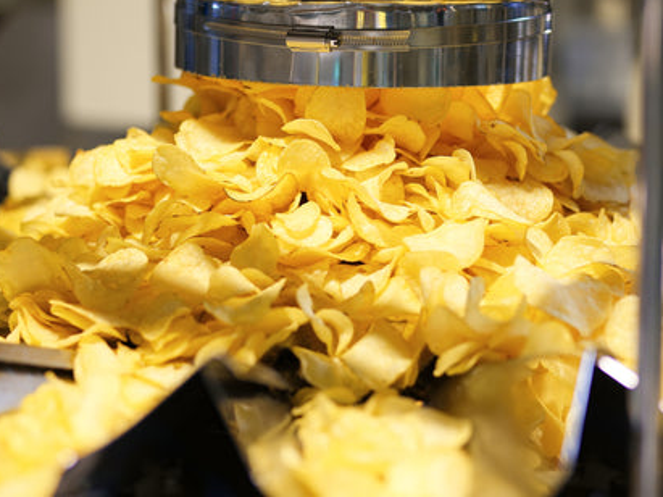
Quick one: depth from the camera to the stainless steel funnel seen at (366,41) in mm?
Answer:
1029 millimeters.
